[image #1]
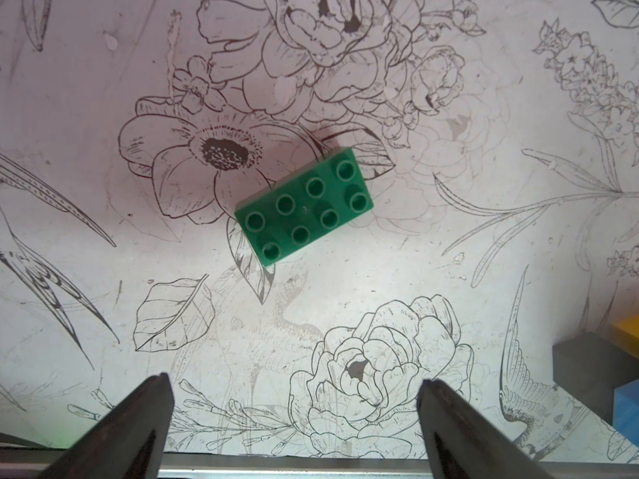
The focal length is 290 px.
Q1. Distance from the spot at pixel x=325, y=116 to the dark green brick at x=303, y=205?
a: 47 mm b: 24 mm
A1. a

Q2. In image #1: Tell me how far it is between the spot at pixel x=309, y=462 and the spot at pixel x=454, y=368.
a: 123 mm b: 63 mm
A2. a

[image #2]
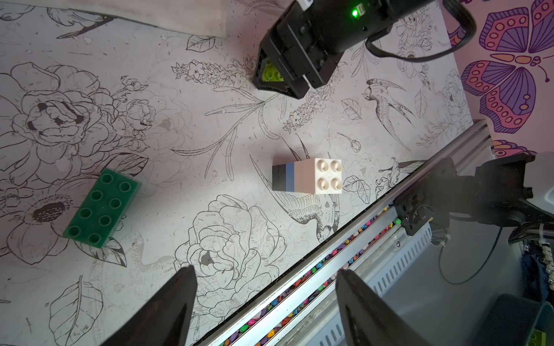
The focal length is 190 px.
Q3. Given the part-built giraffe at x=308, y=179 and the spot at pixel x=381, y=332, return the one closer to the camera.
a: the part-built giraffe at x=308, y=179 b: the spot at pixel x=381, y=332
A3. b

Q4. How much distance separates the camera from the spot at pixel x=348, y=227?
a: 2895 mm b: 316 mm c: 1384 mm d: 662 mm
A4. b

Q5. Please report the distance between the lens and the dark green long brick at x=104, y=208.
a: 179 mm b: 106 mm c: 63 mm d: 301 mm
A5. a

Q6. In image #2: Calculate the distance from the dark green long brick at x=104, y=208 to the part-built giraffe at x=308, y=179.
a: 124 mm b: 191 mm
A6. b

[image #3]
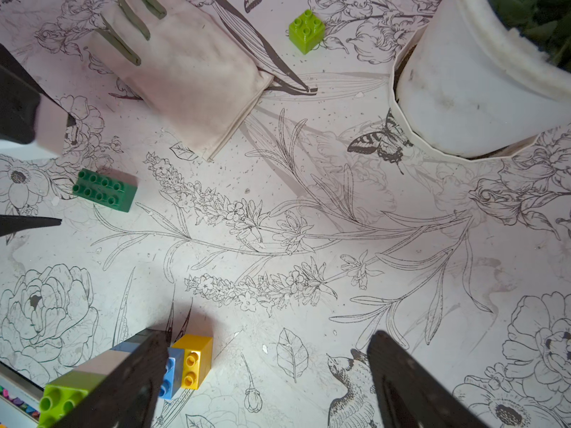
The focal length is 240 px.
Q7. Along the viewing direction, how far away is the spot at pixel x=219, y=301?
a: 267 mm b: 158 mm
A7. a

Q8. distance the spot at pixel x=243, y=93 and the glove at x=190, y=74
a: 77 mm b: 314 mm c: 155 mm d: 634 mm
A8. a

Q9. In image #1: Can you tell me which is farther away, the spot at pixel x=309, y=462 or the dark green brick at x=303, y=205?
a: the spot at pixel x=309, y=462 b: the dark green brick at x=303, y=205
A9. a

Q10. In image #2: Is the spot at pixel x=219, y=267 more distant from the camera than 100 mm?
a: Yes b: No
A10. a

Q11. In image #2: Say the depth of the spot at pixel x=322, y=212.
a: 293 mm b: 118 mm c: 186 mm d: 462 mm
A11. a

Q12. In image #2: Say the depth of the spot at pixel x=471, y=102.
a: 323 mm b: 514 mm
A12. b

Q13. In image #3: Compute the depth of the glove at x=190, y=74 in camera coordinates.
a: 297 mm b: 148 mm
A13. a

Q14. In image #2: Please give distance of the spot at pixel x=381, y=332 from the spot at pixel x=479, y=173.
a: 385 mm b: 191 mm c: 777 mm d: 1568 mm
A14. a

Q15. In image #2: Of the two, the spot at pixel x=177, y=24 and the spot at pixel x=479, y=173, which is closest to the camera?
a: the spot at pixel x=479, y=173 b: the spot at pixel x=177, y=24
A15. b

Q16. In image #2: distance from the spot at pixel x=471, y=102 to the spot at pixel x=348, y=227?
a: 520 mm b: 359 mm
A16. a

